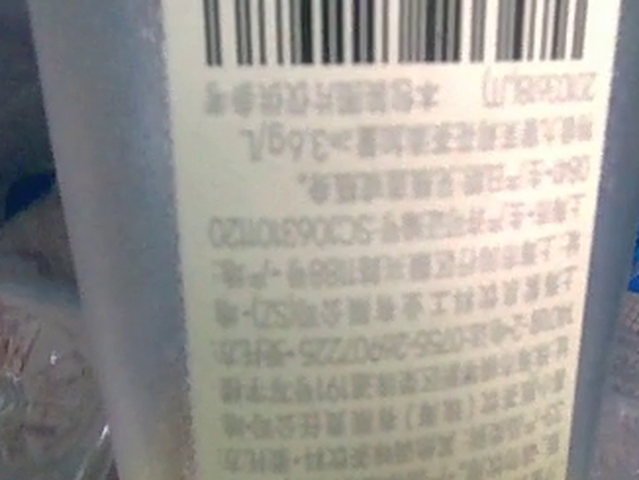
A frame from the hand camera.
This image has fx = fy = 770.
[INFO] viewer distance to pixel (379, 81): 5.1 centimeters
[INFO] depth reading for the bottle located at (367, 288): 5.3 centimeters
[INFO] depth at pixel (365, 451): 5.6 centimeters
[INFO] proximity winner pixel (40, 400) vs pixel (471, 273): pixel (471, 273)
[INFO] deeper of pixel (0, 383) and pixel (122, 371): pixel (0, 383)
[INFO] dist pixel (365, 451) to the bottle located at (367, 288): 1.2 centimeters
